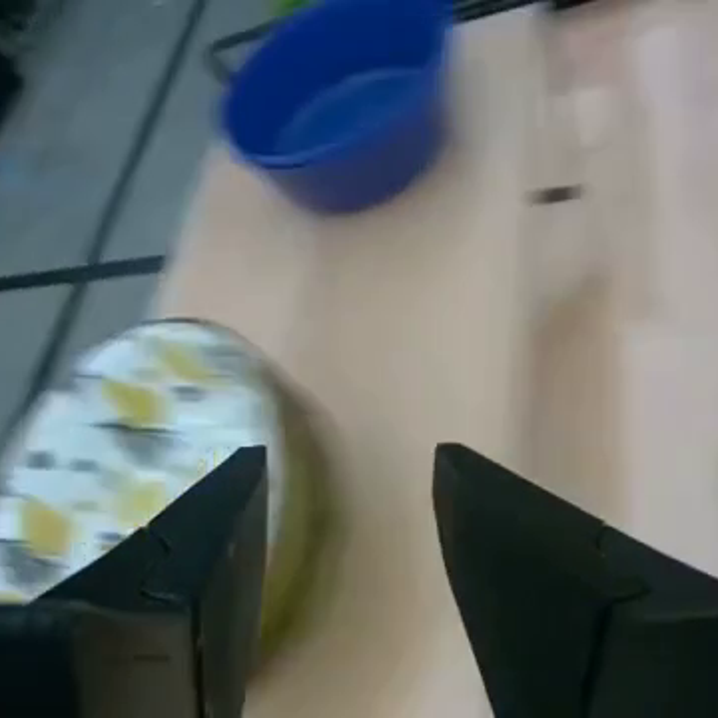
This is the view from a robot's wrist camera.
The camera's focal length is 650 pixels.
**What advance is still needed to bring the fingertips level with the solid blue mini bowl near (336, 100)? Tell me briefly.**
Around 28.4 centimeters forward.

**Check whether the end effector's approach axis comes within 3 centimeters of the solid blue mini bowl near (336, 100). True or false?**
False.

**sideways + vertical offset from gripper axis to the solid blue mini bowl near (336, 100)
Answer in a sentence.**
Shift 1.0 centimeters right and 7.1 centimeters up.

